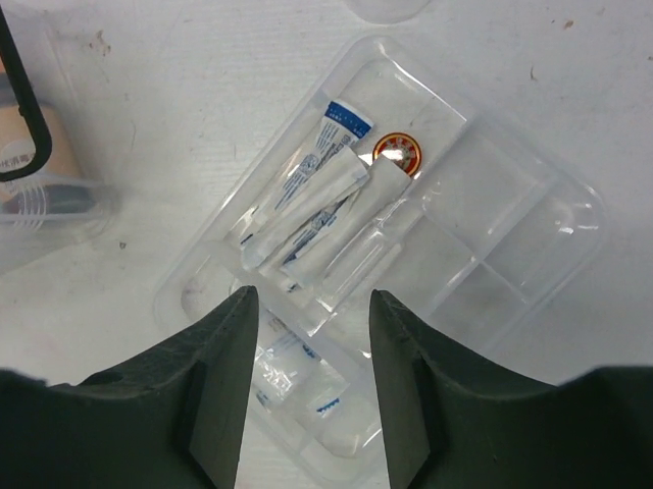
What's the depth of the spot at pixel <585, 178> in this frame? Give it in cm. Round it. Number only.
23
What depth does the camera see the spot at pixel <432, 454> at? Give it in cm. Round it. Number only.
7
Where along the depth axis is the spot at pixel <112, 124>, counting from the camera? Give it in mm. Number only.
276
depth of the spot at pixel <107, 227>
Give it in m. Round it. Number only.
0.28
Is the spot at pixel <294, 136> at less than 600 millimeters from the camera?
yes
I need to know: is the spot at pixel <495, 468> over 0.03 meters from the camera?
yes
